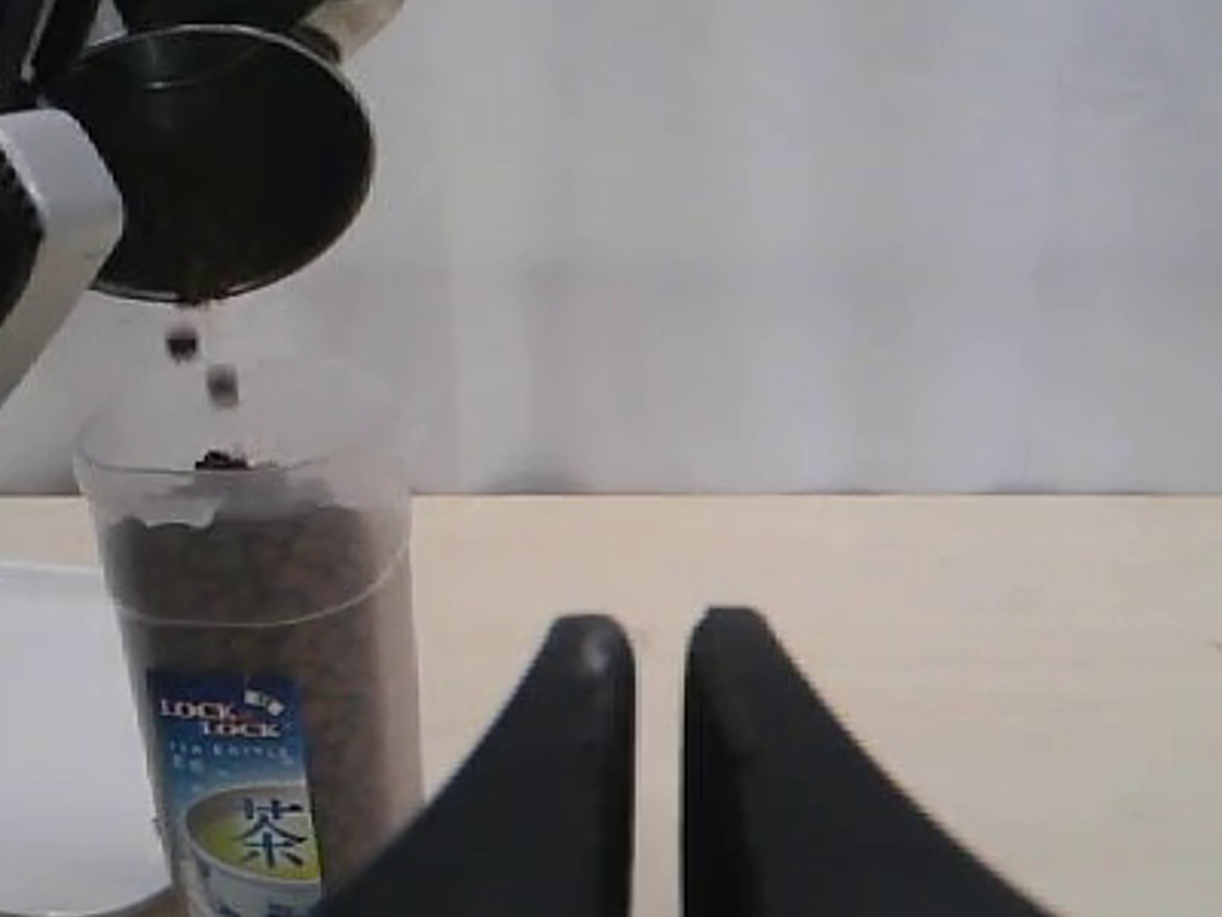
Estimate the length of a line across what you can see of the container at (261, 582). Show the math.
True size: about 6.9 cm
Edge pixels: (132, 687), (409, 624)
Size in pixels = sqrt((409 - 132)^2 + (687 - 624)^2) = 284 px
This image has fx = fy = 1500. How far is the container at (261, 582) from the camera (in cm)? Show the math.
Distance from the camera = focal length * true size / size in pixels = 1500 * 6.9 / 284 = 36.4 cm
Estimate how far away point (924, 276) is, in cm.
69.4
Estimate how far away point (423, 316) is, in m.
0.717
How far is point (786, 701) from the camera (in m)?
0.098
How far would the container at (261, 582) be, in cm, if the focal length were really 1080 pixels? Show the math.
Distance from the camera = focal length * true size / size in pixels = 1080 * 6.9 / 284 = 26.2 cm
